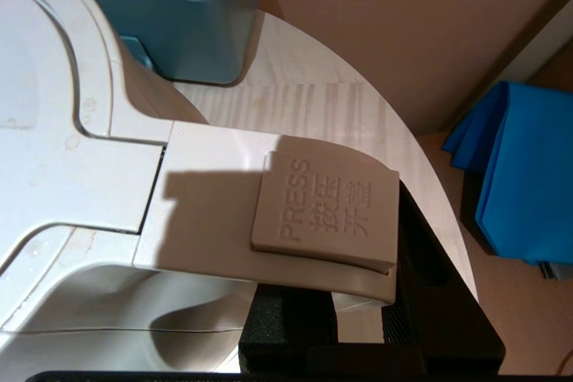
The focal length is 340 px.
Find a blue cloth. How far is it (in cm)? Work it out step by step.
Position in the image: (566, 175)
Edge pixels: (535, 264), (568, 93)
Size in the image = √((568 - 535)² + (264 - 93)²) = 174 px
Physical size ≈ 24.8 cm
Distance = focal length · physical size / size in the image = 340 · 24.8 / 174 = 48.5 cm
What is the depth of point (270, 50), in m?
0.295
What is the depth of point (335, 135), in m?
0.268
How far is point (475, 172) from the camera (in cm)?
57.3
